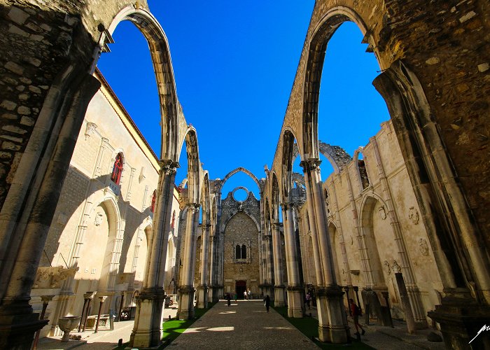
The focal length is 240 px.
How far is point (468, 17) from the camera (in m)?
3.51
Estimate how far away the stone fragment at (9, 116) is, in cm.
323.4
